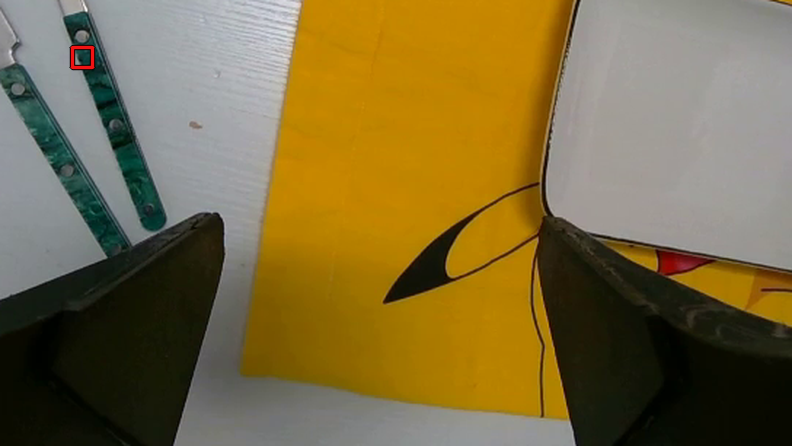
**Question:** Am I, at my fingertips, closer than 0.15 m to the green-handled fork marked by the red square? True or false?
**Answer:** false

